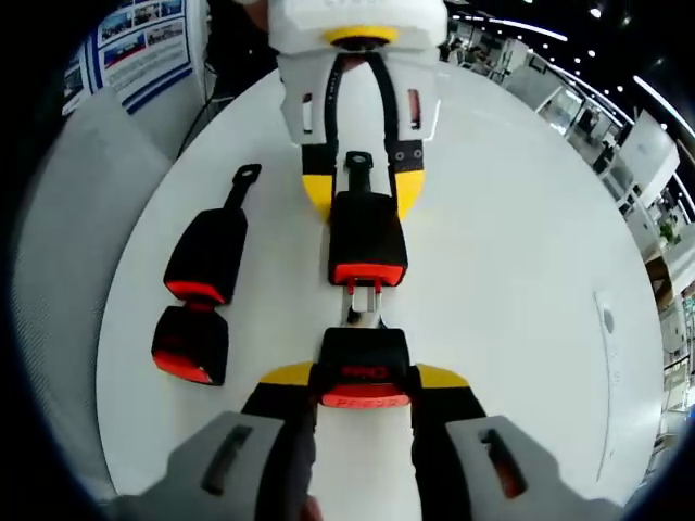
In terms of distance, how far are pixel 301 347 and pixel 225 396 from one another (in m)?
0.06

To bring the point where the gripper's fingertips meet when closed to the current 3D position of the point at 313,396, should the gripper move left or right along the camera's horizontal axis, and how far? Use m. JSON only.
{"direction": "left", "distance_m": 0.022}

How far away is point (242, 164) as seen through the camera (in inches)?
8.67

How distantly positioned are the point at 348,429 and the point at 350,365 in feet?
0.16

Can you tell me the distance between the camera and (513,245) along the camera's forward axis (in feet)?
0.65

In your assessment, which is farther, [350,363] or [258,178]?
[258,178]

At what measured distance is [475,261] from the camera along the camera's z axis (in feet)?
0.59

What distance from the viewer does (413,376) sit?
100 millimetres

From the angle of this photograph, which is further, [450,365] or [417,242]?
[417,242]

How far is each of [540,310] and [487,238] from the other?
0.09 m

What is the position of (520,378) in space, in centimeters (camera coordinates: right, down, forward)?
(13.1, 9.0, 13.2)

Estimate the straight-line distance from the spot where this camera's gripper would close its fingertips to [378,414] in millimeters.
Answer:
32

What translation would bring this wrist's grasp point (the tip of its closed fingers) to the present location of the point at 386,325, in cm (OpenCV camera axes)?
(1.6, -2.2, 2.3)

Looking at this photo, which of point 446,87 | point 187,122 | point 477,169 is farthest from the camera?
point 187,122

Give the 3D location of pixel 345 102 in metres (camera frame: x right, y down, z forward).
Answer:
(-0.018, -0.282, 0.326)

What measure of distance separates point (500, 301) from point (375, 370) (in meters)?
0.13

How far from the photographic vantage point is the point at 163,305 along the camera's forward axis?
13.5 cm

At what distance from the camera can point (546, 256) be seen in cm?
19.7

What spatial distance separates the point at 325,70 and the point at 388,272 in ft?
0.43

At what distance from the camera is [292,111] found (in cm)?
11.3

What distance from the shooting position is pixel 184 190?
19.8cm

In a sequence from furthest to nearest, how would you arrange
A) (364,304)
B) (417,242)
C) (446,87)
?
(446,87), (417,242), (364,304)

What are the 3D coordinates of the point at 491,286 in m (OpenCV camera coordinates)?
(0.115, 0.018, 0.171)

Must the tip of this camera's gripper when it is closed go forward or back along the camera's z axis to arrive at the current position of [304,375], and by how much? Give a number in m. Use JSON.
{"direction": "back", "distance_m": 0.033}

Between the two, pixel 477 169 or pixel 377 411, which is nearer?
pixel 377 411

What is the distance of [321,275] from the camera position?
0.16 meters

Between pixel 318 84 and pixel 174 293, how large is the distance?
16.6cm
